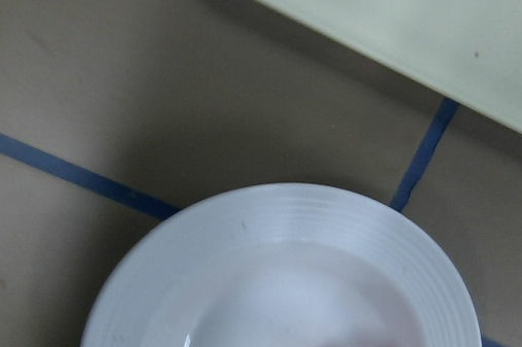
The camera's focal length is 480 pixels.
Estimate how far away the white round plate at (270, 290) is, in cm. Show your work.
True span ≈ 20.8 cm
Opposite edges: (87, 326), (477, 326)
Span in pixels = 477 − 87 = 390 px
Depth = focal length × true span ÷ span in pixels = 480 × 20.8 ÷ 390 = 25.6 cm
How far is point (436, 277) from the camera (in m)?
0.257
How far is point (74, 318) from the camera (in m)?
0.274
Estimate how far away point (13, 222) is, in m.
0.259
